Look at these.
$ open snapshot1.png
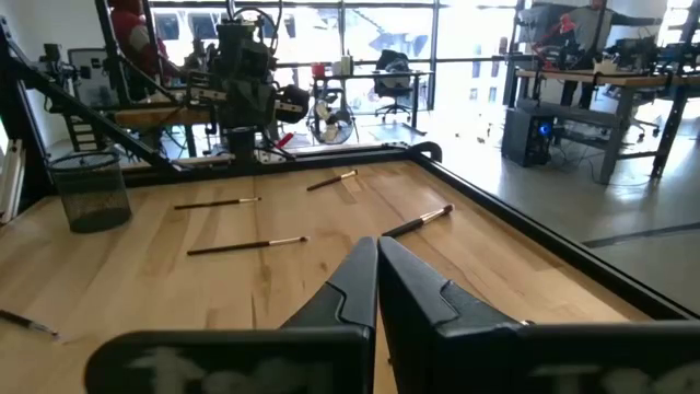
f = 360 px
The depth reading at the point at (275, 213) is 1.8 feet.
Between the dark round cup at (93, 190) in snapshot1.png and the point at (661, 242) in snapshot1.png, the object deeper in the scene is the point at (661, 242) in snapshot1.png.
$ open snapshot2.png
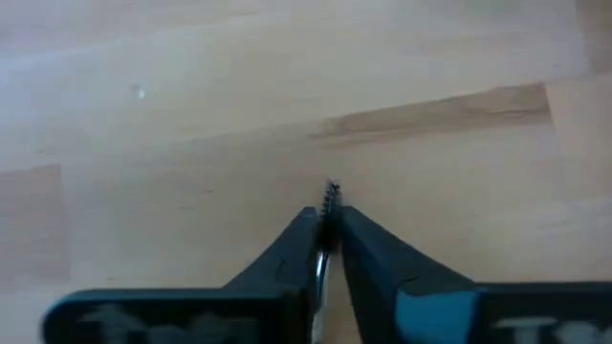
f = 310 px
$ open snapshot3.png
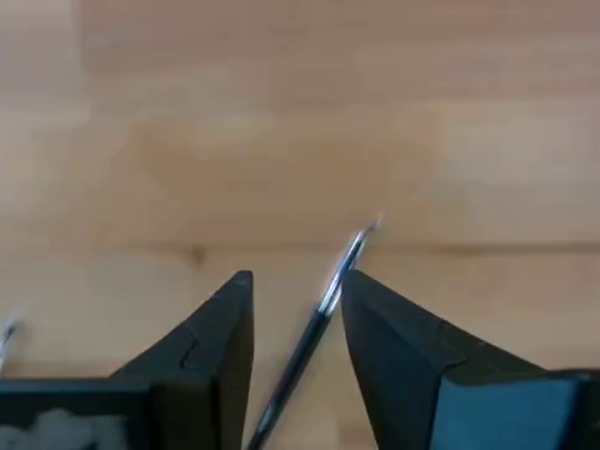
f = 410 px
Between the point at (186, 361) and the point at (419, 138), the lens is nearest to the point at (186, 361).
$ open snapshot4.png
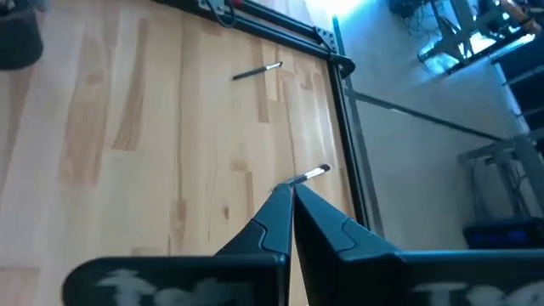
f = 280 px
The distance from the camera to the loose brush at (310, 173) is 1.7 feet.
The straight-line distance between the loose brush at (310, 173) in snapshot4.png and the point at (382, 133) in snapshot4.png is 6.1 feet.
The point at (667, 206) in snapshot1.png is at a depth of 8.3 feet.
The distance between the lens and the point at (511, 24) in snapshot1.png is 13.9 feet.
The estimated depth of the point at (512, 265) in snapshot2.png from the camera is 0.4 feet.
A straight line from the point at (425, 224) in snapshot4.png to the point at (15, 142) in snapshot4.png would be 7.9 feet long.
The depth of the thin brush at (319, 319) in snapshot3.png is 0.5 feet.
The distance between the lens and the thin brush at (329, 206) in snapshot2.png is 0.4 feet.
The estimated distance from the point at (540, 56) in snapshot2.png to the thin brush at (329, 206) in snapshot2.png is 0.3 feet.
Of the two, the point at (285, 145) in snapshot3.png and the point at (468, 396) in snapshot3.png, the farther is the point at (285, 145) in snapshot3.png.
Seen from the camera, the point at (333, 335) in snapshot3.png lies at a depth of 0.5 feet.
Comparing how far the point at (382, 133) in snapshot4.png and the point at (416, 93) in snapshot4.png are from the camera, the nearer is the point at (382, 133) in snapshot4.png.
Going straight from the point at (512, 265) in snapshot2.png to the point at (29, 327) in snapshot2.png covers 0.6 feet.
